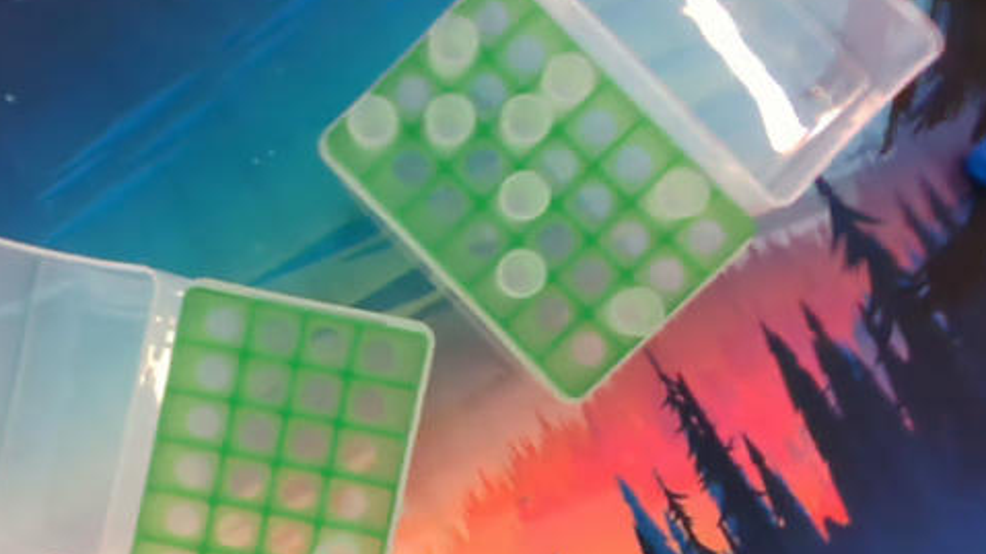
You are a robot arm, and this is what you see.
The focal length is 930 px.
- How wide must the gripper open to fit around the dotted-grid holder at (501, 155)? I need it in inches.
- 3.3 inches
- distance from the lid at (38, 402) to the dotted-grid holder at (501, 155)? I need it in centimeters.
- 26.5 centimeters
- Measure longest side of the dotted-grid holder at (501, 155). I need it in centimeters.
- 11.9 centimeters
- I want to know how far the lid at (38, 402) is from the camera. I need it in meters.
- 0.447 meters
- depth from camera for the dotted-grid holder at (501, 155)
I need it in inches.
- 12.0 inches
